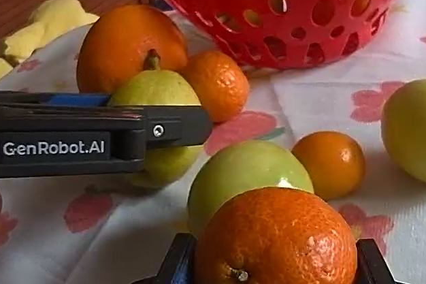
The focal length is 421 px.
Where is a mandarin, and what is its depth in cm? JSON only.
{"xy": [275, 266], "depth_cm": 9.4}
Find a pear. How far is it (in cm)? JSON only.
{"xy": [156, 93], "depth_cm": 20.6}
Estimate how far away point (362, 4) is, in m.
0.264
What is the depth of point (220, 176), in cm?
15.7
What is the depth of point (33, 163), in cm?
11.5
